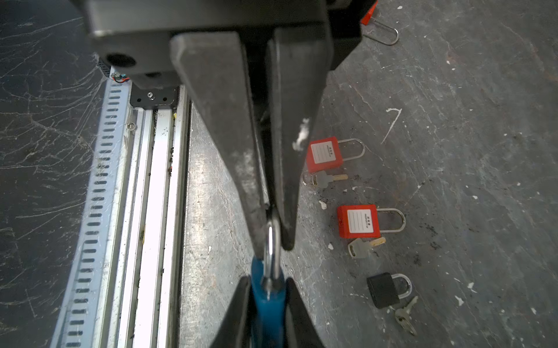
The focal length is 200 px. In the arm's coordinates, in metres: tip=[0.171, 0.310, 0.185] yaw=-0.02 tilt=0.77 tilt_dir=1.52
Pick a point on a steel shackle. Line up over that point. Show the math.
Steel shackle: at (272, 238)
Going straight down, the gripper lands at: (264, 285)
Gap right in the picture ≈ 0.003 m
Gap up in the picture ≈ 0.020 m
Picture right, in the arm's axes = (cos(yaw), sin(yaw)) = (cos(-0.02), sin(-0.02)) = (1.000, -0.020)
Picture up, in the arm's axes = (-sin(yaw), cos(yaw)) = (0.020, 1.000)
Move = gap right × picture right + gap up × picture up = 0.003 × (1.000, -0.020) + 0.020 × (0.020, 1.000) = (0.003, 0.020) m
New position = tip + move = (0.171, 0.310) + (0.003, 0.020) = (0.174, 0.330) m
Length of the move = √(0.003² + 0.020²) = 0.02022 m
Lined up already (within 0.02 m)? 0.02022 ≥ 0.02, so no
